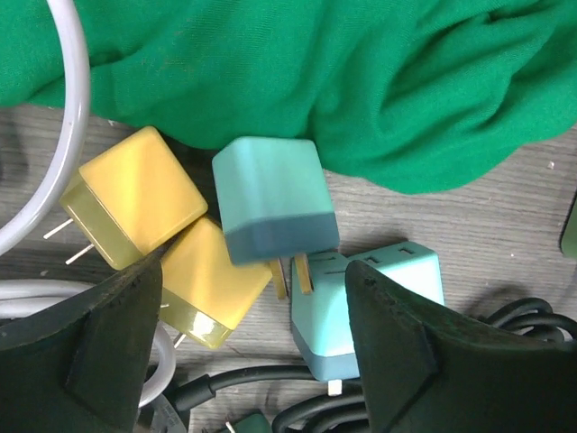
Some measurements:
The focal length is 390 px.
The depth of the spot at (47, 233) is 6 inches.
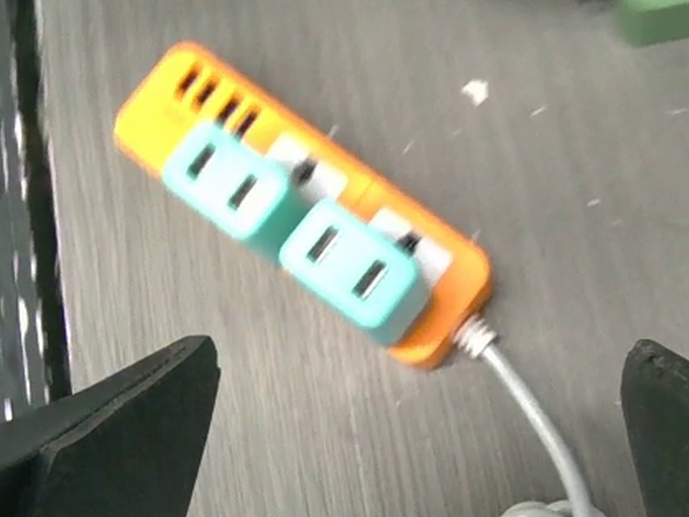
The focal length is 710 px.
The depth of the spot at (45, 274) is 13 inches.
